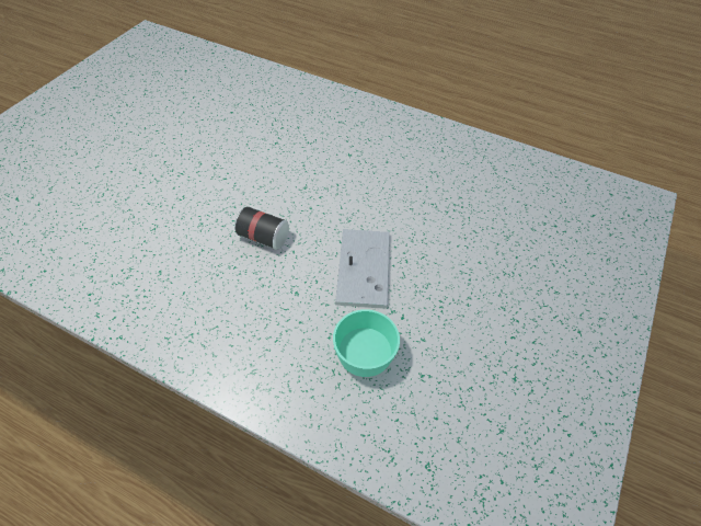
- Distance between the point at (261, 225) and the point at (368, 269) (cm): 26.6
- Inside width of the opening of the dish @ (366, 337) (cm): 12.4
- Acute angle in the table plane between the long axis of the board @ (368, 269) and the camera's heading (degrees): 2
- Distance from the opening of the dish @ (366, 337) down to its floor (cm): 5.3
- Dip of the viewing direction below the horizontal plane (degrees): 53
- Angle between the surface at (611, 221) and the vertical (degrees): 90
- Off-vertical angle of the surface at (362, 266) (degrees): 90
